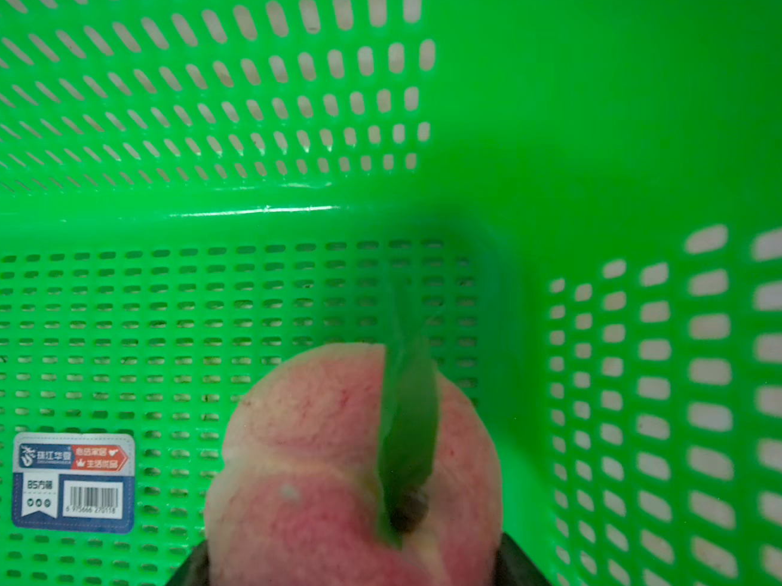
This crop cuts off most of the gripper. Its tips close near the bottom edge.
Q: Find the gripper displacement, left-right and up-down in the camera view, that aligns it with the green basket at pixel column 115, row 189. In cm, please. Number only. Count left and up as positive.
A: 9.1, 6.5
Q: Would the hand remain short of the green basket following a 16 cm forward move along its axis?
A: no
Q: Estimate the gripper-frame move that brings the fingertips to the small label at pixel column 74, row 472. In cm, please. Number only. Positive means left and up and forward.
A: 11.2, -3.1, 5.7
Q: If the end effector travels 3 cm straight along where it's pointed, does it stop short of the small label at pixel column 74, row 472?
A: yes
